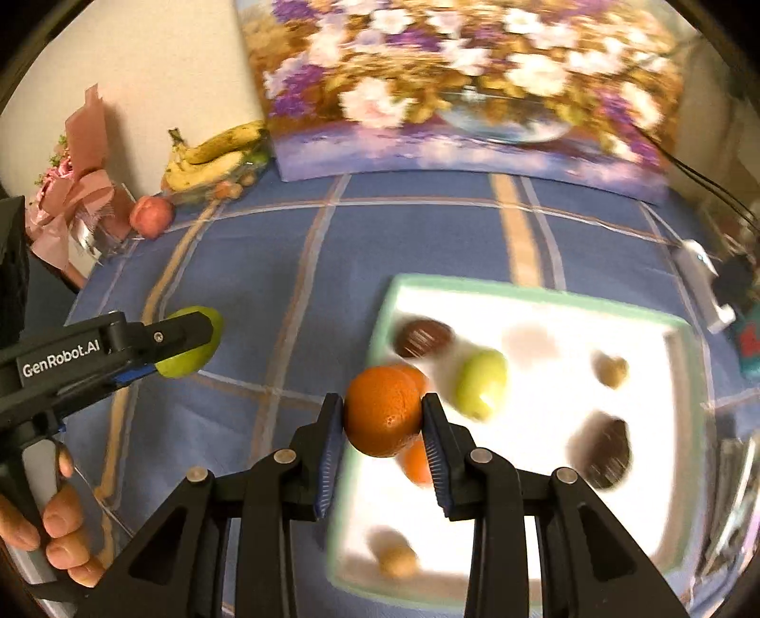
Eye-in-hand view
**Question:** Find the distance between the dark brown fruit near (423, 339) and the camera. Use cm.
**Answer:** It's about 19.0 cm away.

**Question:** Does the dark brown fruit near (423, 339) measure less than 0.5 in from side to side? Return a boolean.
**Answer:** false

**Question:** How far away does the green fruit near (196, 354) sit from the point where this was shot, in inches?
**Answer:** That's 4.6 in.

